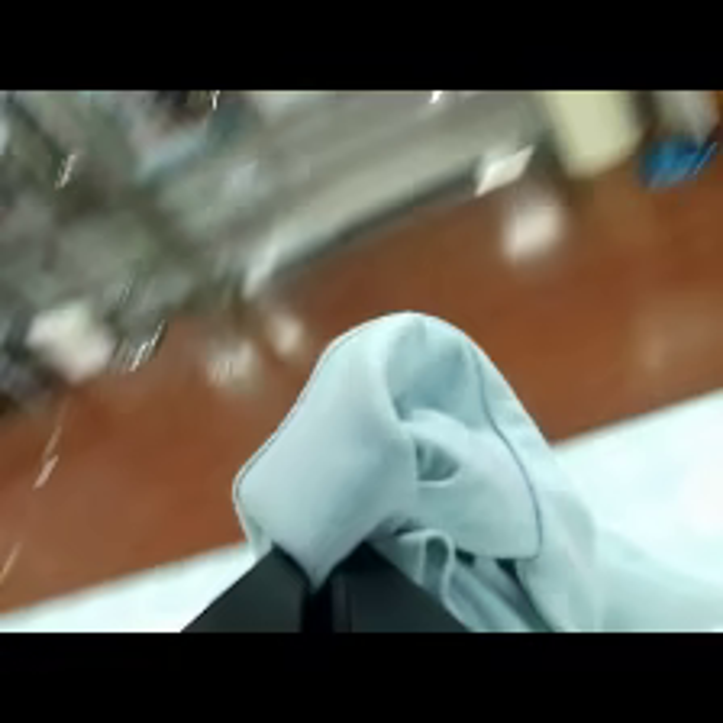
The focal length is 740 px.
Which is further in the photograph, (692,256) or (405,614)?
(692,256)

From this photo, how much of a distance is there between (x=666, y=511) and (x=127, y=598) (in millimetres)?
575

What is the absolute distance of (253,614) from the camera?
5.42 inches

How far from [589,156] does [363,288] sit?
0.36 meters

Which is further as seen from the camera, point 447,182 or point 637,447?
point 447,182

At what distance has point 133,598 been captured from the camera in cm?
84.5

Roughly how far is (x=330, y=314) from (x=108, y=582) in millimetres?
474

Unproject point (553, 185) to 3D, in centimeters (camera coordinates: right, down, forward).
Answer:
(33.4, -30.3, 103.3)

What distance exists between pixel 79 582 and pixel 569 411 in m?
0.61

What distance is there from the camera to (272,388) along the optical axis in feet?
3.32

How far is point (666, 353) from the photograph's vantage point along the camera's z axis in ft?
2.42

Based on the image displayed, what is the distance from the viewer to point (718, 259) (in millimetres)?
795

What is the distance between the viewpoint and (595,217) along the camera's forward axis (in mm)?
941

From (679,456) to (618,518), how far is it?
0.08 m

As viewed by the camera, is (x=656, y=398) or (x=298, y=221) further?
(x=298, y=221)

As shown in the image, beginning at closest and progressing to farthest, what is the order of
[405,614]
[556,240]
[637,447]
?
[405,614]
[637,447]
[556,240]

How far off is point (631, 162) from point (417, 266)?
306mm

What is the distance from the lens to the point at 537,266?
3.049 ft

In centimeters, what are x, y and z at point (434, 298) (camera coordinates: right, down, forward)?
(16.0, -13.8, 98.1)

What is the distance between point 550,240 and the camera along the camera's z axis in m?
0.95

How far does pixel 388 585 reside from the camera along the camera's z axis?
0.15 meters

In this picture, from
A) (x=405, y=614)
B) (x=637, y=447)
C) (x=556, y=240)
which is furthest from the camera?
(x=556, y=240)

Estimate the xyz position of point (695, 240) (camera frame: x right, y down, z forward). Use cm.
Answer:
(42.6, -18.1, 83.0)
